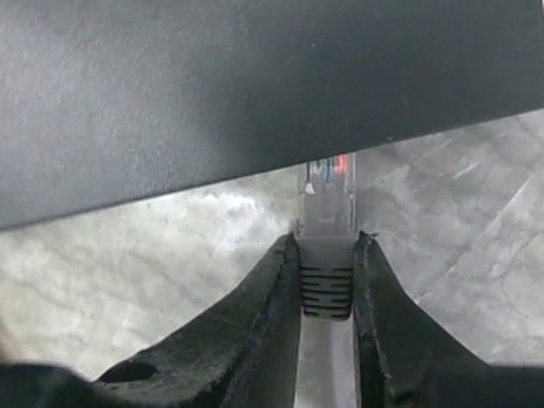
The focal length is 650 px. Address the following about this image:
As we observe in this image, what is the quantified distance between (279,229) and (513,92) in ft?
0.203

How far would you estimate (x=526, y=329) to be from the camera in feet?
0.522

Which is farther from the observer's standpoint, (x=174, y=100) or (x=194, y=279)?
(x=194, y=279)

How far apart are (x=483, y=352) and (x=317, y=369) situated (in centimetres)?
4.2

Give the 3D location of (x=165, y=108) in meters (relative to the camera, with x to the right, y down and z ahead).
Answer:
(-0.018, -0.016, 0.115)

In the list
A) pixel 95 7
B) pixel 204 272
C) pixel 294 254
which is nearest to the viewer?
pixel 95 7

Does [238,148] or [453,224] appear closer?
[238,148]

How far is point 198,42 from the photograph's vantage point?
0.111 metres

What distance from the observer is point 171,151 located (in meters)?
0.118

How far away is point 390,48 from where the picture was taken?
11.3 cm

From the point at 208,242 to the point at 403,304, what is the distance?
0.063m

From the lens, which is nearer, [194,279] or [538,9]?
[538,9]

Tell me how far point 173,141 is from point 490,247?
80 mm

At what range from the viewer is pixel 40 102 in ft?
0.373

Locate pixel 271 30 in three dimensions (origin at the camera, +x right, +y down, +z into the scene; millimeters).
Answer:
(0, -30, 111)

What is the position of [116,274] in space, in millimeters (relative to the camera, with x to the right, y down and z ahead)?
(-35, 16, 156)

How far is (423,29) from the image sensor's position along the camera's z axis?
4.39 inches

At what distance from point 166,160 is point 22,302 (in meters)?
0.064

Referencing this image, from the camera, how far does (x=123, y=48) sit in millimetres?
111

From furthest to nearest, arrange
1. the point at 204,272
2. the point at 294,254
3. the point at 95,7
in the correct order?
the point at 204,272, the point at 294,254, the point at 95,7

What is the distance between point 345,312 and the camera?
146mm

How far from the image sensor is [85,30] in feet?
0.360
